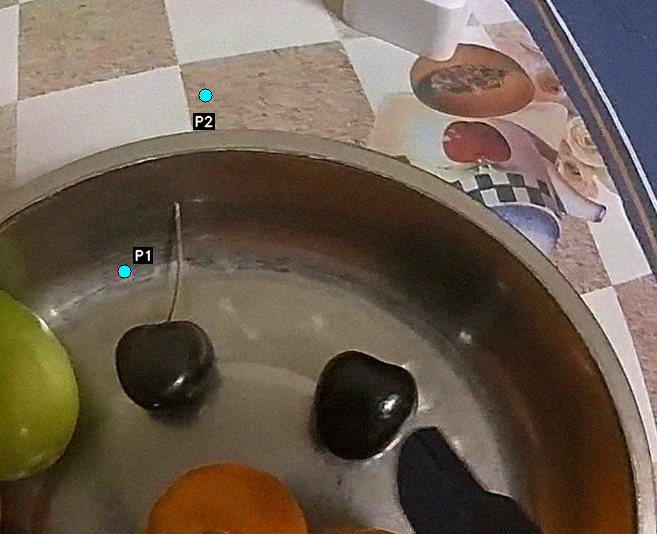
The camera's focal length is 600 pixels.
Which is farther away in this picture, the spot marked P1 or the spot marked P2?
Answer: the spot marked P2
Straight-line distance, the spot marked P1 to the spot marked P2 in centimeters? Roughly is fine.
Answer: 8cm
